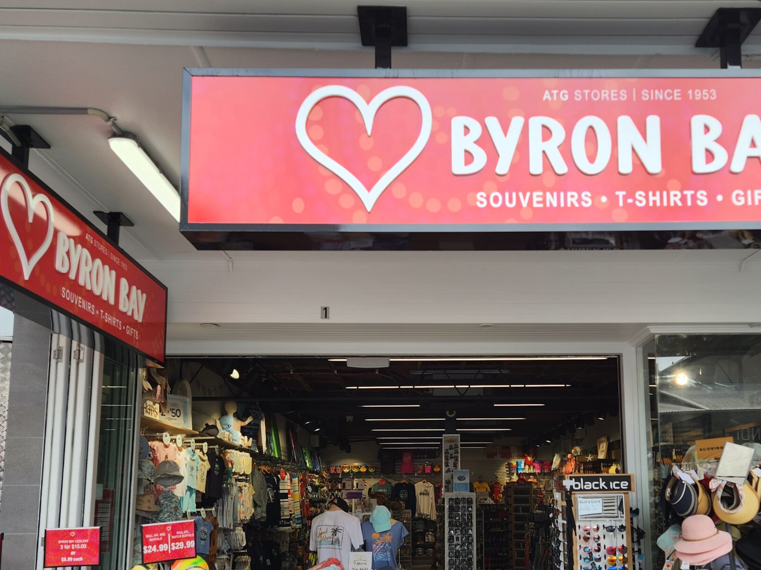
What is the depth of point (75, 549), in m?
4.565
